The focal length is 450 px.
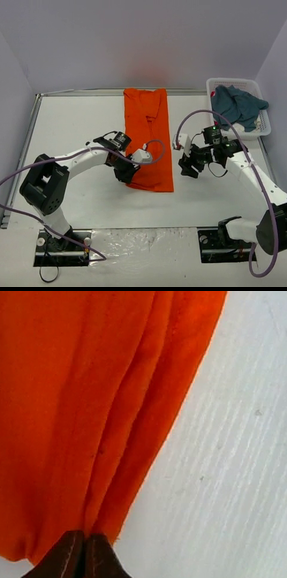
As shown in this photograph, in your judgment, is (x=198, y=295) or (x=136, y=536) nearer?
(x=198, y=295)

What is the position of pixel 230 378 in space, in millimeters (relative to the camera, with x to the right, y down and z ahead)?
(33, -21, 183)

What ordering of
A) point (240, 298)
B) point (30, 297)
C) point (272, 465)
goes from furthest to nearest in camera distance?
point (272, 465) → point (240, 298) → point (30, 297)

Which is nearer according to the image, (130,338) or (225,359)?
(130,338)

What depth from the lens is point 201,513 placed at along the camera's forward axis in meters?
0.195

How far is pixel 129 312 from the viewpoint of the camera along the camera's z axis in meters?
0.155

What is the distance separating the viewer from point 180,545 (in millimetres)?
196

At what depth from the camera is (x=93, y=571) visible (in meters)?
0.104

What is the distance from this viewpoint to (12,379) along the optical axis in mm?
150

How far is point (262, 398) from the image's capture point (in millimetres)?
191

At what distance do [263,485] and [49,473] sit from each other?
0.097 meters

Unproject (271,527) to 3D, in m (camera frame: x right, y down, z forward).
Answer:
(0.059, 0.044, 0.211)

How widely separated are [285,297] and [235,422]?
50 millimetres

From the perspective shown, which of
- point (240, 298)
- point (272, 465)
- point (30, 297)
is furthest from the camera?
point (272, 465)

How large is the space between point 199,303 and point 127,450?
2.22 inches

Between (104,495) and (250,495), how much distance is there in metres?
0.074

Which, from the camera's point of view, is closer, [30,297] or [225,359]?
[30,297]

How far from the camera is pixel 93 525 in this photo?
161mm

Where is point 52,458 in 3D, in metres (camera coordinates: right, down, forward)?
(-0.032, 0.009, 0.159)

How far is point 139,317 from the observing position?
0.156 metres

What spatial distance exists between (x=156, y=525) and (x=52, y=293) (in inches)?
3.89

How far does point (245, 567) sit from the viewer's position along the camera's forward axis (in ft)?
0.694

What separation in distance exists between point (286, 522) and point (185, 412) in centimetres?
7.8
